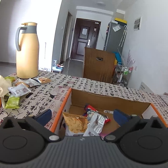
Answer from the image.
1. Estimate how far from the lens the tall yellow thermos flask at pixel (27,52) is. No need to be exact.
42 centimeters.
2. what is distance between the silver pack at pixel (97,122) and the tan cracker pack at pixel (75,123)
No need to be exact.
7 centimeters.
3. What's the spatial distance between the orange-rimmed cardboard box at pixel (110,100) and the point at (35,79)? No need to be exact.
38 centimeters.
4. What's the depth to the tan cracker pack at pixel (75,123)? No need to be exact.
19 centimeters.
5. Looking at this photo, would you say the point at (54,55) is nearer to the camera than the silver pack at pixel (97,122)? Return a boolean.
False
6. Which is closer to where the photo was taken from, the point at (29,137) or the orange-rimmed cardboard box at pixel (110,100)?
The point at (29,137).
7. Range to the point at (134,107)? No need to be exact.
33 centimeters.
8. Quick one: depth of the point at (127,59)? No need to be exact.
227 centimeters.
